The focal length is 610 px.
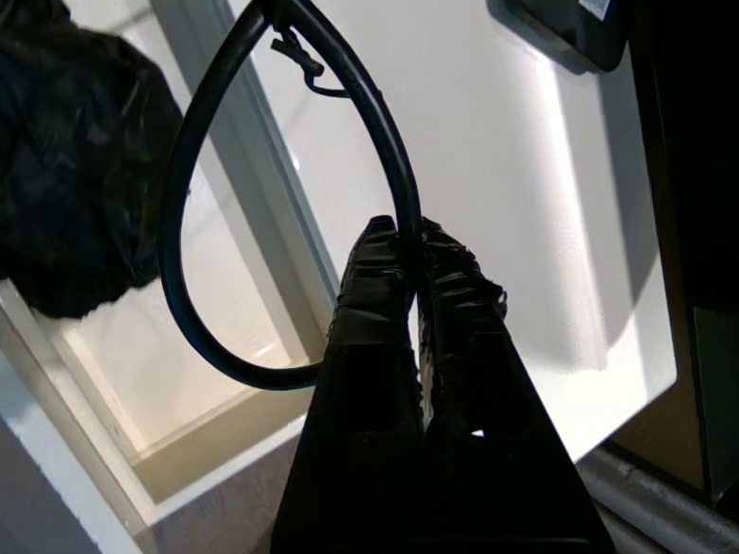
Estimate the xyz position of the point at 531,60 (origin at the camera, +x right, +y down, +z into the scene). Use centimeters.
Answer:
(11.1, -14.9, 42.3)

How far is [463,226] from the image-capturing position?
16.82 inches

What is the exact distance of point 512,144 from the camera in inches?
17.02

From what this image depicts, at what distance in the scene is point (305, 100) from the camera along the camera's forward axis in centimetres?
34.9

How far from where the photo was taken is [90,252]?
1.133 feet

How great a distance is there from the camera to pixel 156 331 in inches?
18.32

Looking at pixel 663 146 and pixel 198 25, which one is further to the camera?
pixel 663 146

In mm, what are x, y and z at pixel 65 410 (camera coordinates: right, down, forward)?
(-189, 82, 370)

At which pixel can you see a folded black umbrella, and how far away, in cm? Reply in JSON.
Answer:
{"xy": [36, 161], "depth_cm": 32.0}

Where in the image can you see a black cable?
(174, 190)

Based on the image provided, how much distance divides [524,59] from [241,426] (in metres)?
0.347

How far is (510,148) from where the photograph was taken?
432 millimetres

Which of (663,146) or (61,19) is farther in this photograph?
(663,146)

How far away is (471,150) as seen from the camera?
0.416 meters

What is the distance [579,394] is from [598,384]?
0.025 m

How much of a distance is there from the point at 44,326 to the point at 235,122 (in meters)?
0.193

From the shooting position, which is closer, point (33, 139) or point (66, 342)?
point (33, 139)

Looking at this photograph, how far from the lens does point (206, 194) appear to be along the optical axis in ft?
1.508

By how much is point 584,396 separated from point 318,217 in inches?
12.21
